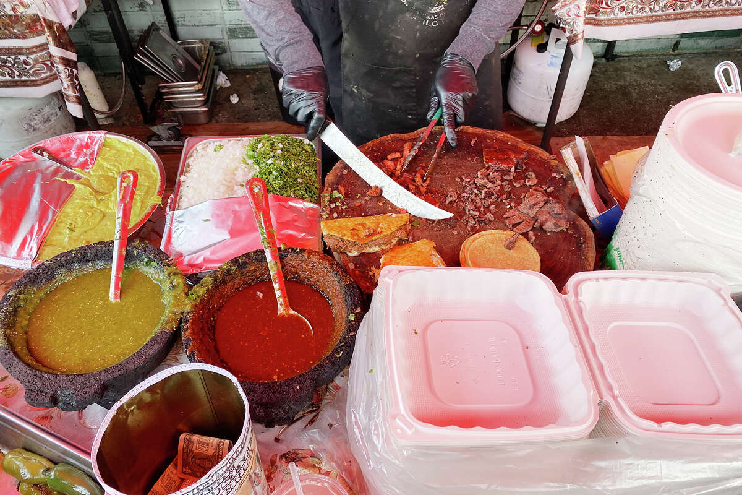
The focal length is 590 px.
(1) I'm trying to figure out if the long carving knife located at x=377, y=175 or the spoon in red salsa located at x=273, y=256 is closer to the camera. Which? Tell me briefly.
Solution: The spoon in red salsa.
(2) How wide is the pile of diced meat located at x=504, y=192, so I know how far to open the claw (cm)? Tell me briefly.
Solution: 20.4 centimeters
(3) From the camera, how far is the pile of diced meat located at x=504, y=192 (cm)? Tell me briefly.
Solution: Close to 104.1 centimeters.
